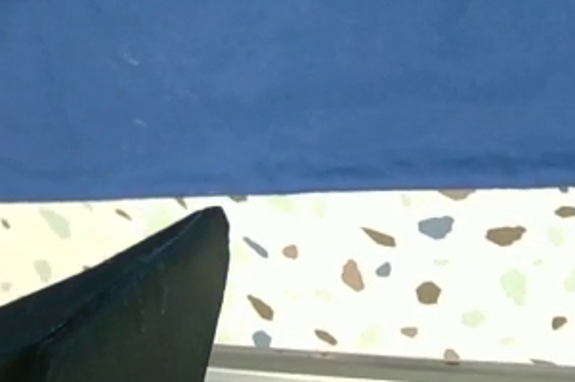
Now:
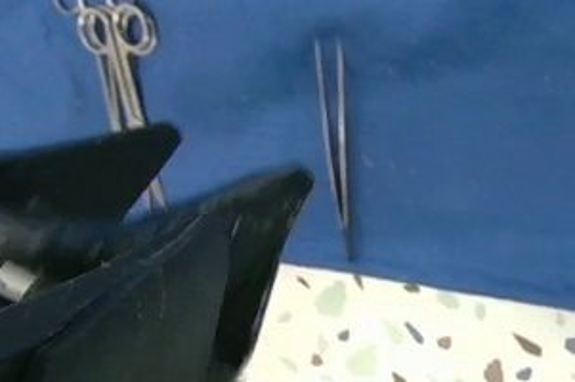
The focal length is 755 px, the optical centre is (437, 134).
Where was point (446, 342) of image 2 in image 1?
[292, 251]
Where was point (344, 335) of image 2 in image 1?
hidden
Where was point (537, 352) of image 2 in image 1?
[391, 242]
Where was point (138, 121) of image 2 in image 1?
out of view
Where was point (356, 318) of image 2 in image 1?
hidden
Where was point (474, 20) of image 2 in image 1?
out of view
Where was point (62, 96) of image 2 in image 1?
out of view
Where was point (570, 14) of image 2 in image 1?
out of view
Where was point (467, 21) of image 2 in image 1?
out of view
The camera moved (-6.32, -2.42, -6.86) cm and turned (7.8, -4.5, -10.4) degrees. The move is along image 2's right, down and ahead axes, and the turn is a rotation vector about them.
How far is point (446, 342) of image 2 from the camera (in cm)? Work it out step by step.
In image 1: (292, 251)
Lens distortion: small
With the camera's turn undone = (292, 251) rotated by (-7.8, 4.5, 10.4) degrees = (321, 333)
Parallax in x = 321 − 446 = -125 px
Pixels from centre = 321 − 437 = -116 px
Depth = (focal length × move right − pixels from centre × move ahead) / parallax = (755 × (-6.32) − (-116) × (-6.86)) / (-125) = (-4771.6 − 795.76) / (-125) = -5567.36 / (-125) = 44.5 cm
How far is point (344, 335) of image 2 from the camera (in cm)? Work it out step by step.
In image 1: hidden, so can't triangulate
Estimated depth ≈ 47.6 cm
